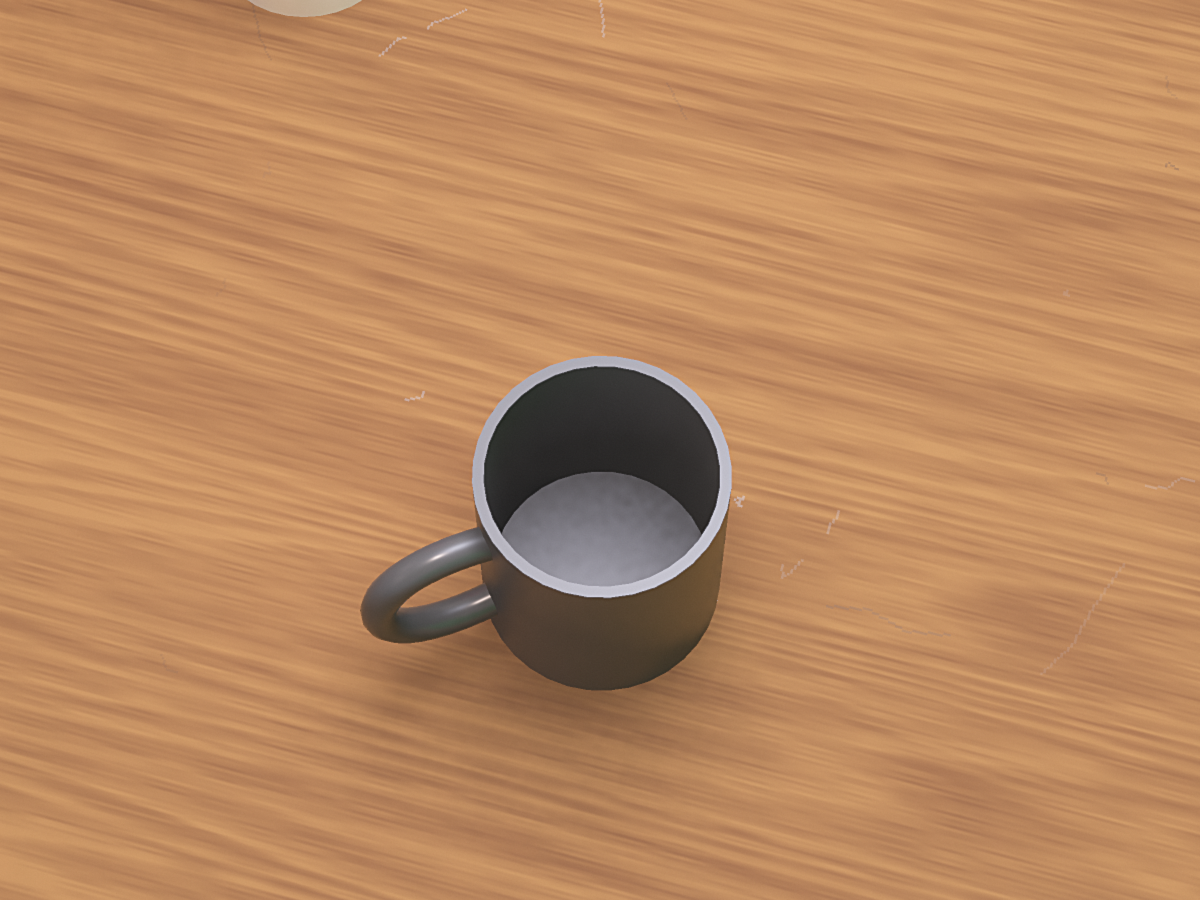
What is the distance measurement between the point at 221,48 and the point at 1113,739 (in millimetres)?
345

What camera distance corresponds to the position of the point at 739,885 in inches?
32.25

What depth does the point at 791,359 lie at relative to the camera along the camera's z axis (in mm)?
879

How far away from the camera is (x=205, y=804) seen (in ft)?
2.715

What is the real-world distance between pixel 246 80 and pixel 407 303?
9.2 centimetres

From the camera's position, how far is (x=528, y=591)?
2.557ft

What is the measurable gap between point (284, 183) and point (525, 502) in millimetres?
129

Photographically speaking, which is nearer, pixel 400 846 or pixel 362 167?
pixel 400 846

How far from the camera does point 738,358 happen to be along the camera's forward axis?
0.879m

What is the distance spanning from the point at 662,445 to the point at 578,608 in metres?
0.072

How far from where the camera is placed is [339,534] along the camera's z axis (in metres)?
0.858

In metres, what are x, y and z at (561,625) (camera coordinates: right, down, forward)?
(-0.010, 0.047, 0.792)

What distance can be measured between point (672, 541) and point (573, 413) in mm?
58

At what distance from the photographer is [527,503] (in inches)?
33.75

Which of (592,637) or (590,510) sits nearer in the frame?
(592,637)

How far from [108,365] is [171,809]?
0.453 feet

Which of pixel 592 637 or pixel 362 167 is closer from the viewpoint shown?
pixel 592 637

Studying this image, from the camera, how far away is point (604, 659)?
0.814 metres

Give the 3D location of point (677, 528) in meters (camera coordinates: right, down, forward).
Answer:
(0.022, 0.023, 0.855)

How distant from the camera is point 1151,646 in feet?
2.774

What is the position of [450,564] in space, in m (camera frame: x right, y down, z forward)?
(-0.039, 0.030, 0.780)
